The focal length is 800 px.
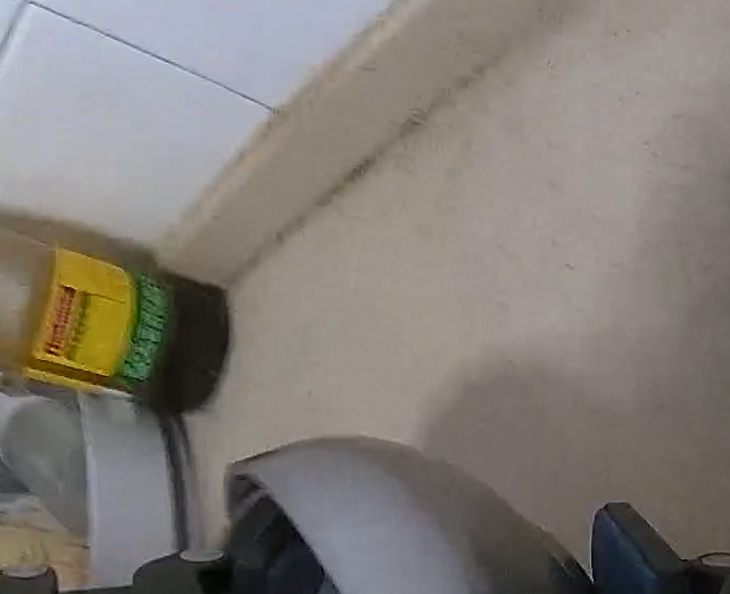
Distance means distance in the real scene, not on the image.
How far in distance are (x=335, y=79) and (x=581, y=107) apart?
0.11 meters

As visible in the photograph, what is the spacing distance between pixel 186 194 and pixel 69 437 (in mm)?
151

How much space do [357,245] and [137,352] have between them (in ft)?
0.42

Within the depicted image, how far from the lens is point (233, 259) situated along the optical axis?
0.43 m

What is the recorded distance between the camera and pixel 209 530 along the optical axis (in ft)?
1.26

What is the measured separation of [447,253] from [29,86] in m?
0.20

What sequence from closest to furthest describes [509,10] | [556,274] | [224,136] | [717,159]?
[717,159] → [556,274] → [509,10] → [224,136]

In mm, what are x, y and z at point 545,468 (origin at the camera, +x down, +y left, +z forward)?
(50, -52, 228)

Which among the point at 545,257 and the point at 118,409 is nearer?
the point at 545,257

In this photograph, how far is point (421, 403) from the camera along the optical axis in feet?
0.93

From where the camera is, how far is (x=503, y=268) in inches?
10.61

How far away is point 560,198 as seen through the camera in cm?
25.7

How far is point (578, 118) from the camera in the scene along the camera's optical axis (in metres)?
0.26

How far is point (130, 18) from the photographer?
304mm

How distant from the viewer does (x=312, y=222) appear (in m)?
0.39

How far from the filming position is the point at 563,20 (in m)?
0.28

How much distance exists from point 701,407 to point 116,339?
28.5cm

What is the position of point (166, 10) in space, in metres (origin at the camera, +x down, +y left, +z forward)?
(-0.114, 0.081, 0.301)

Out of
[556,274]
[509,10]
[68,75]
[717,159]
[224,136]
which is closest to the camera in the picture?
[717,159]

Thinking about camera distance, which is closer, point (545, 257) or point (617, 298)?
point (617, 298)

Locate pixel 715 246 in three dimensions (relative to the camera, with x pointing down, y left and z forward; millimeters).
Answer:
(-14, -94, 202)

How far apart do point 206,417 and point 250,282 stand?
76 millimetres

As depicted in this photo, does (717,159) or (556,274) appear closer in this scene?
(717,159)
